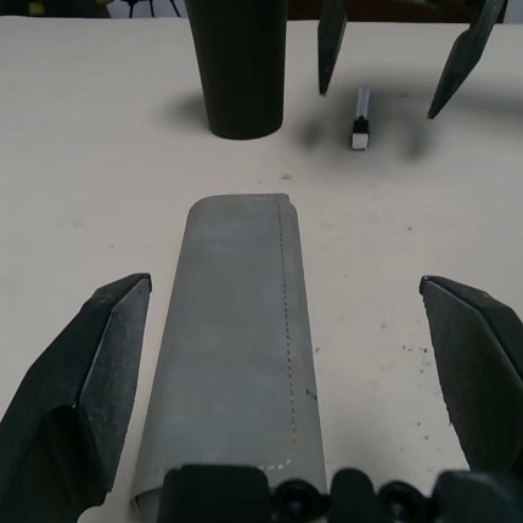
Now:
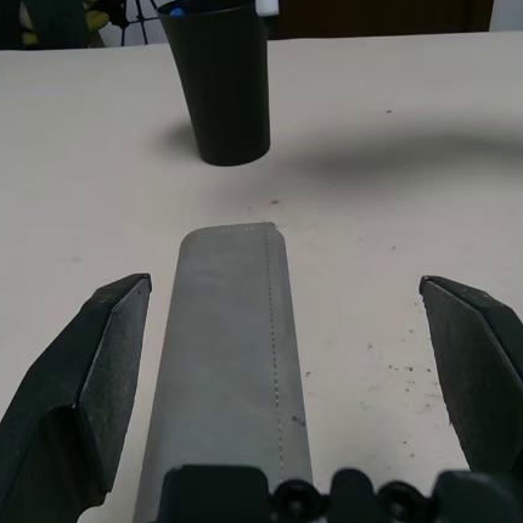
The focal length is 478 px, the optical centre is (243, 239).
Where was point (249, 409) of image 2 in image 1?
[259, 379]
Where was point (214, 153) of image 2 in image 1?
[225, 126]
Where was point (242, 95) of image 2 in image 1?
[258, 65]
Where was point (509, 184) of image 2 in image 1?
out of view
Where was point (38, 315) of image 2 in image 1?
[36, 277]
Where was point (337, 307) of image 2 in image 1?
[349, 284]
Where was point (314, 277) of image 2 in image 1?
[326, 254]
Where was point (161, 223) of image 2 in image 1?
[167, 192]
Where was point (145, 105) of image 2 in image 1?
[154, 76]
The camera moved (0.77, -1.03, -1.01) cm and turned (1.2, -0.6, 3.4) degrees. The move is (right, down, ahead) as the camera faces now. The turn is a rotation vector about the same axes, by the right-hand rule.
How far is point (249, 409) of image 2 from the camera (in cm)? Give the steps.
Match in image 1: (259, 379)
Lens distortion: small
With the camera's turn undone = (259, 379) rotated by (-1.2, 0.6, -3.4) degrees = (273, 389)
Shift in x = 273 - 249 = 24 px
Pixels from centre = 273 - 243 = 30 px
Depth = (focal length · move right - pixels from centre · move ahead) / shift = (478 · 0.77 - 30 · (-1.01)) / 24 = (368.06 - (-30.3)) / 24 = 398.36 / 24 = 16.6 cm
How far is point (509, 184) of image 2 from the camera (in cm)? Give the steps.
Match in image 1: out of view, so can't triangulate
Depth by eye ≈ 30.4 cm
